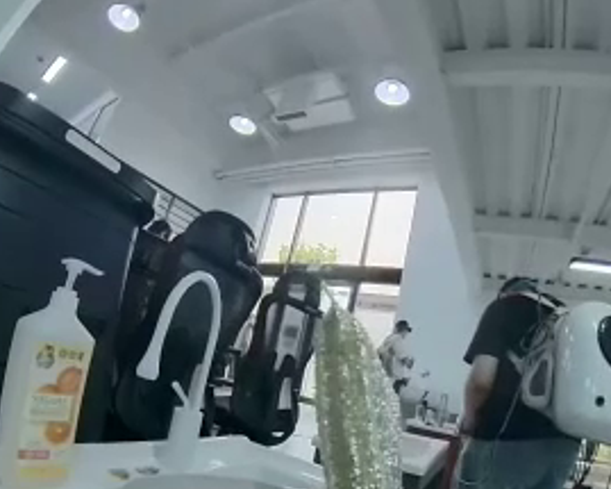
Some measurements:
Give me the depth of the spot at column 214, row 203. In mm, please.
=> 6654 millimeters
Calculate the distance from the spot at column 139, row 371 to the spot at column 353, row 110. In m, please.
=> 5.510 meters
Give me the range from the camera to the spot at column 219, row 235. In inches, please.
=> 44.4 inches
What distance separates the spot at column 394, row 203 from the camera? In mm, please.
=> 6036 millimeters
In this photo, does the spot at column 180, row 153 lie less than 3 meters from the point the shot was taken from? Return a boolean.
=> false
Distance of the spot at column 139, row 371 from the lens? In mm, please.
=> 415 millimeters
